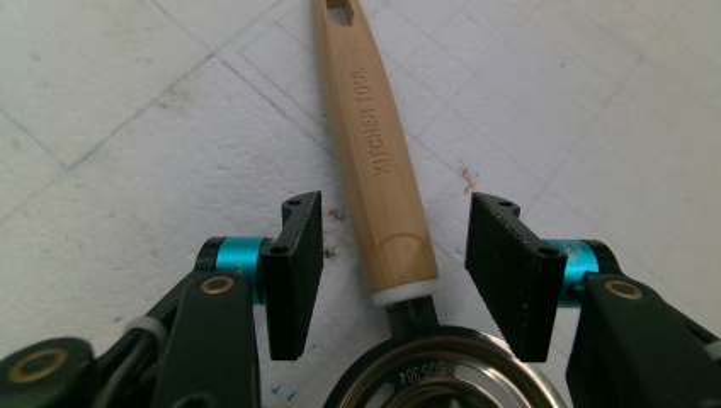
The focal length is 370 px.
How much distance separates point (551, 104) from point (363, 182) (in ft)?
0.29

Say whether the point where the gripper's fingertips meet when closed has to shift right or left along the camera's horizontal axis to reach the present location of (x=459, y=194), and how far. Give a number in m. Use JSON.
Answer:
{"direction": "right", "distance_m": 0.025}

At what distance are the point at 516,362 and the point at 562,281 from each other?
0.146 feet

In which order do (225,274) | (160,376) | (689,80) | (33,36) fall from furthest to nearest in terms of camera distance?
(689,80) → (33,36) → (225,274) → (160,376)

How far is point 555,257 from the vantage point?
0.07 m

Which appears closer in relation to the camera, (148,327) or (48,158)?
(148,327)

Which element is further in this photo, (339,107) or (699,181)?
(699,181)

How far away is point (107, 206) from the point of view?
0.12 m

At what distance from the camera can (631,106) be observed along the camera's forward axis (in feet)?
0.48

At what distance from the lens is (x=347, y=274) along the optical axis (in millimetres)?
119

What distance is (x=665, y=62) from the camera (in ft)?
0.51

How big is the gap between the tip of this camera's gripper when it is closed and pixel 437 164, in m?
0.03

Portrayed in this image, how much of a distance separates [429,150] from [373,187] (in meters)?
0.04

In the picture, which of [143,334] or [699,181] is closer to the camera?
[143,334]

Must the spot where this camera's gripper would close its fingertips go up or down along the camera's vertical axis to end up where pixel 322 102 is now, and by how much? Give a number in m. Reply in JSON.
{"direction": "up", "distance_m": 0.044}

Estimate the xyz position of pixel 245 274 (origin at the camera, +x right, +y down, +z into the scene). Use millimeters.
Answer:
(-23, 14, 74)

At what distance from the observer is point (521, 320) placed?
0.241 ft

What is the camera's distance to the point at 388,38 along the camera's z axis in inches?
5.72

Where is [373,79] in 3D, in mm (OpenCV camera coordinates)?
(4, -41, 122)

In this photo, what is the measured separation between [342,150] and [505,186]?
0.06 meters

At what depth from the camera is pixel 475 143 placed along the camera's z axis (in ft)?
0.45

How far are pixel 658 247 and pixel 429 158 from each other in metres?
0.09

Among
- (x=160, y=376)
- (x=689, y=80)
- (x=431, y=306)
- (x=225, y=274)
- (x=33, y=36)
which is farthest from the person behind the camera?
(x=689, y=80)

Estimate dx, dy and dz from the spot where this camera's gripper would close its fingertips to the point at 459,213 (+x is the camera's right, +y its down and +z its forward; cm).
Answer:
(2.5, -0.4, 1.4)

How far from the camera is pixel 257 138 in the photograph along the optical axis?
0.13 metres

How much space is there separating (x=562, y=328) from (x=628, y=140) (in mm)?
85

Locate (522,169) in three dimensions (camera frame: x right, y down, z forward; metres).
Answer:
(0.059, -0.013, 0.135)
